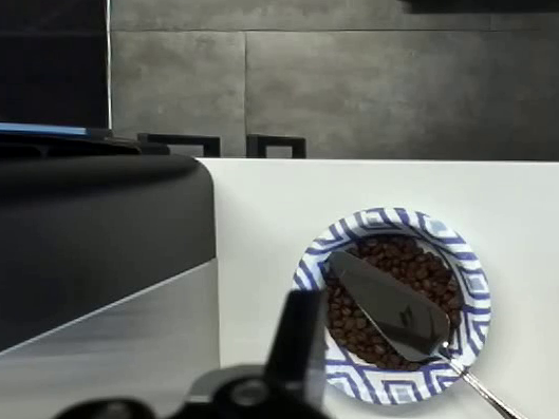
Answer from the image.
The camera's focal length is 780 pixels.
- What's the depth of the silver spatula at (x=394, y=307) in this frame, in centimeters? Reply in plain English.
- In this image, the depth of the silver spatula at (x=394, y=307) is roughly 58.5 cm.
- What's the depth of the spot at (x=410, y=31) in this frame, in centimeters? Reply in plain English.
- Measured from the camera, the spot at (x=410, y=31) is 139.4 cm away.
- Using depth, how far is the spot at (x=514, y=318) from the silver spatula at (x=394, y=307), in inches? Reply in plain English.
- From the spot at (x=514, y=318) to the silver spatula at (x=394, y=307) it is 3.8 in.
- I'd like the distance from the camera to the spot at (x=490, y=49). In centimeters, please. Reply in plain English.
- Looking through the camera, the spot at (x=490, y=49) is about 136.2 cm away.
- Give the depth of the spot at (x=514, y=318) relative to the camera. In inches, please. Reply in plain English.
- In this image, the depth of the spot at (x=514, y=318) is roughly 23.1 in.
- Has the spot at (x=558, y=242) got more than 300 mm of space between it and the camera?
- Yes
